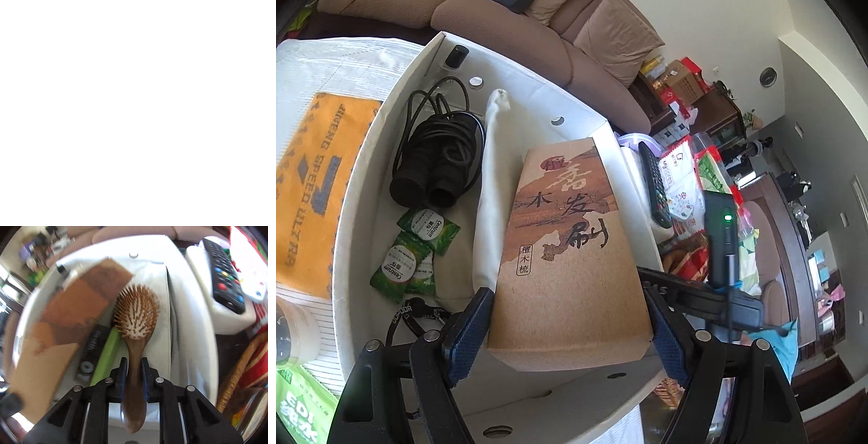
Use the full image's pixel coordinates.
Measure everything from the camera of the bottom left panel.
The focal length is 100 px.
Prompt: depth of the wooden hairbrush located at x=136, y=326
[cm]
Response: Roughly 12.5 cm from the viewpoint.

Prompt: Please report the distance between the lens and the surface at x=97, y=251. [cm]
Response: Approximately 18.9 cm.

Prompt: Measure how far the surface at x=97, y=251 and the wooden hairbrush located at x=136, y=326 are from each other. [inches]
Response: 9.1 in or so.

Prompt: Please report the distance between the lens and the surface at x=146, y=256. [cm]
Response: The depth is 20.0 cm.

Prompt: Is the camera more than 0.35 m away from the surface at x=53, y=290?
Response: No.

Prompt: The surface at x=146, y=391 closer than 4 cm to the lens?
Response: No.

